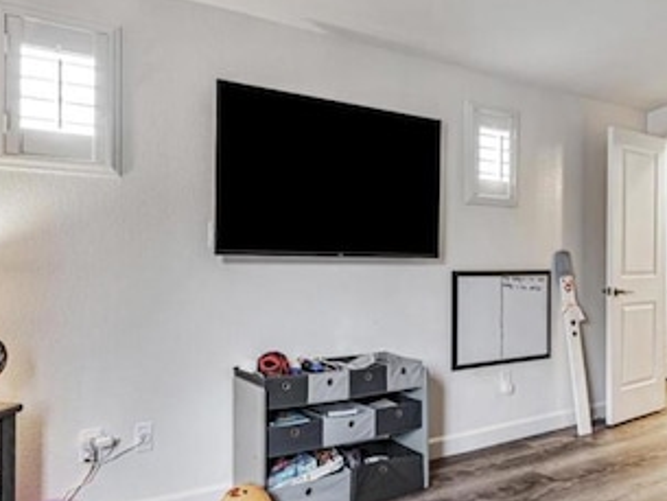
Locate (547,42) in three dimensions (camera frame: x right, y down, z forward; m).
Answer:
(1.20, -1.17, 3.31)

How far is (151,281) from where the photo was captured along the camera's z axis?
2.51 metres

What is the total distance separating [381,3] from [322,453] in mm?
2140

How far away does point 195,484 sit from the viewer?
2608 mm

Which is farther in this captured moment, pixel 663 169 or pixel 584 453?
pixel 663 169

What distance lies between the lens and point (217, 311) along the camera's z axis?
2677 mm

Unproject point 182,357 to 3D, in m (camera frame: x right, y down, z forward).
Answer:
(-0.68, 0.48, 2.58)

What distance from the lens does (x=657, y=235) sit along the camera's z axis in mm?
4385

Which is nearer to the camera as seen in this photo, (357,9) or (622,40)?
(357,9)

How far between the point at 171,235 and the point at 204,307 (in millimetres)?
364

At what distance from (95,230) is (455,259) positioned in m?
2.08

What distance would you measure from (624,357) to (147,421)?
3322 mm

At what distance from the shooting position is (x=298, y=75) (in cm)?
292

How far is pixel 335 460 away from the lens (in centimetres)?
267

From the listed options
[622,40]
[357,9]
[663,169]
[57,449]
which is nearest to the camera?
[57,449]

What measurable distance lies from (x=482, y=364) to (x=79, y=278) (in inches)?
95.0

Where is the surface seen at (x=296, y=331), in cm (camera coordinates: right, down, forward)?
(-19, 41, 290)

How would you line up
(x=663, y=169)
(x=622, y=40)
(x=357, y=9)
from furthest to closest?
(x=663, y=169), (x=622, y=40), (x=357, y=9)

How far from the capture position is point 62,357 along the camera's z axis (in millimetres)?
2299

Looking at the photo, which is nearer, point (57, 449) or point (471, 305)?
point (57, 449)

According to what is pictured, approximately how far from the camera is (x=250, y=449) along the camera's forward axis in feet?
8.30

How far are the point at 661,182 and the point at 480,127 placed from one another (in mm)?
1745

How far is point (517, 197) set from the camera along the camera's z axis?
3.82 m
